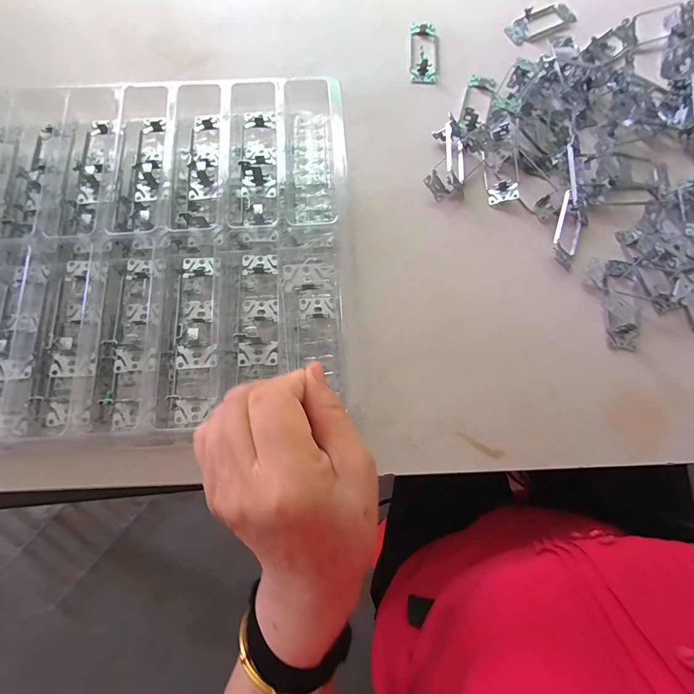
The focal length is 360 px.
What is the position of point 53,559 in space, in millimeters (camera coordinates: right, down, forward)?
(-783, 569, 954)

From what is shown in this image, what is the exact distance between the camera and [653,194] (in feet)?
1.401

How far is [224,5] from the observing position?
0.502 m

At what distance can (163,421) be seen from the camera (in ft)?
0.951

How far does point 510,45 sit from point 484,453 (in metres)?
0.544

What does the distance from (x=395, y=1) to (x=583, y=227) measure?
1.370 feet

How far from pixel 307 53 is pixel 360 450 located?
55.3 cm

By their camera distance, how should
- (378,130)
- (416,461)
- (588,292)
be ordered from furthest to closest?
(378,130), (588,292), (416,461)

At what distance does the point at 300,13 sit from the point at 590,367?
1.960ft

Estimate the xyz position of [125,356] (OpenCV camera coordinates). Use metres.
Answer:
(-0.187, 0.008, 0.302)

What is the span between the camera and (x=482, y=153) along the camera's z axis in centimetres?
44.2

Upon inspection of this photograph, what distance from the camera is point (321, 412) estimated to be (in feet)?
0.656

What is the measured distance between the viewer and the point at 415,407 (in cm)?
37.1

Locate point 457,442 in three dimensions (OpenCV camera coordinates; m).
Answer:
(0.112, 0.097, 0.362)

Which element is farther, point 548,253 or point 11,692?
point 11,692

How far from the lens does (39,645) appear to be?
3.022 feet

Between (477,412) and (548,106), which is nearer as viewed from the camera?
(477,412)

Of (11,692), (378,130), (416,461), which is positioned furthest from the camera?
(11,692)

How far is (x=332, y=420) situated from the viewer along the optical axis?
0.653 feet

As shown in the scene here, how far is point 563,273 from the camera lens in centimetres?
40.6

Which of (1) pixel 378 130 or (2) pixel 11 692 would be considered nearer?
(1) pixel 378 130

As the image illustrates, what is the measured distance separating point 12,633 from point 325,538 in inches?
50.45

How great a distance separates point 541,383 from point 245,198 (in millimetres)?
359
